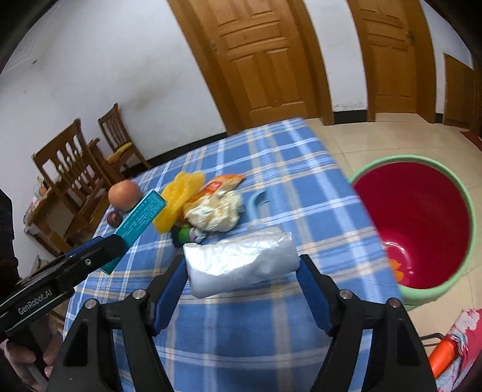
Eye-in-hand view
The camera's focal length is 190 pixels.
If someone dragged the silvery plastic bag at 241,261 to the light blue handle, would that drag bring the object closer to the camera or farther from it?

Farther

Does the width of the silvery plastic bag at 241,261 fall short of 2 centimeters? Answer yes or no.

No

